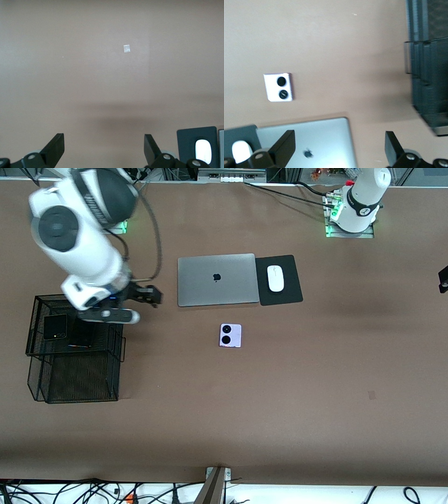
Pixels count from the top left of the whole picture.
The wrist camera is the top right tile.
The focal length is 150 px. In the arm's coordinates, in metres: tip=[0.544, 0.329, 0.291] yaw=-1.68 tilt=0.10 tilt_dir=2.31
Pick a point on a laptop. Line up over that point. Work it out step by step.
Laptop: pixel (338, 146)
Where the gripper would land: (353, 80)
Gap right in the picture ≈ -0.049 m
Gap up in the picture ≈ -0.220 m
Picture right, in the arm's axes = (cos(yaw), sin(yaw)) = (cos(-1.68), sin(-1.68)) = (-0.109, -0.994)
Picture up, in the arm's axes = (-sin(yaw), cos(yaw)) = (0.994, -0.109)
Move = gap right × picture right + gap up × picture up = -0.049 × (-0.109, -0.994) + (-0.220) × (0.994, -0.109) = (-0.213, 0.073) m
Goal = tip + move = (0.544, 0.329) + (-0.213, 0.073) = (0.331, 0.402) m
Length of the move = √((-0.213)² + 0.073²) = 0.225 m
Already lined up (within 0.02 m)? 0.225 ≥ 0.02, so no
